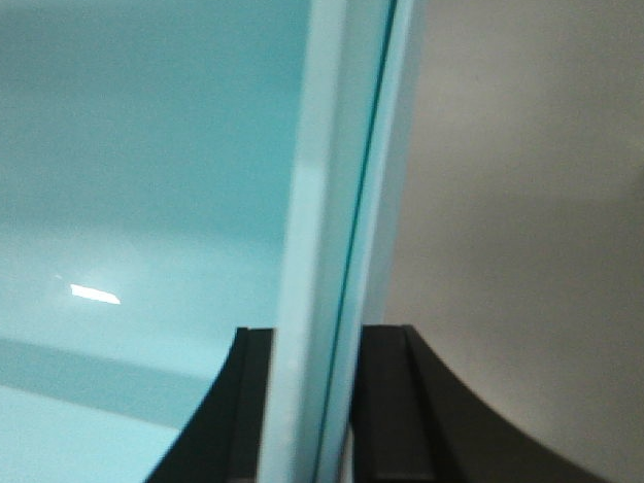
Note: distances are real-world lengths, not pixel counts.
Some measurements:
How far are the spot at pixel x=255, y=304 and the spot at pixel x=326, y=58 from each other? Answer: 145 millimetres.
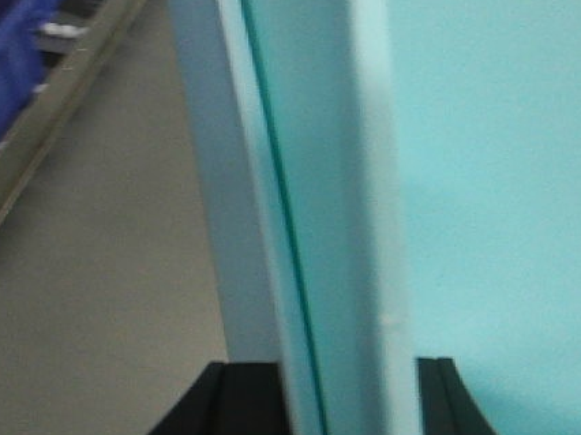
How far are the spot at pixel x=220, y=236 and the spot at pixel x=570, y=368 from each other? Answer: 127 millimetres.
